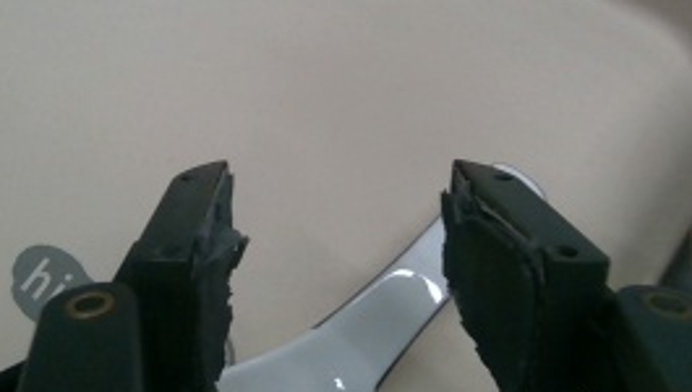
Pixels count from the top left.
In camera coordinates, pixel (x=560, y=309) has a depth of 7.4 cm.
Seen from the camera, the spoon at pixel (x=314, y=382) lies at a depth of 13.3 cm.
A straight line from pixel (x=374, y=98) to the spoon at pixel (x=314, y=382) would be 8.3 cm long.
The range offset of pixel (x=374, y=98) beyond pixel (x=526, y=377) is 9.2 cm.
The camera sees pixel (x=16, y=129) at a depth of 16.6 cm.
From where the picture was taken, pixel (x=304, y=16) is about 18.4 cm away.
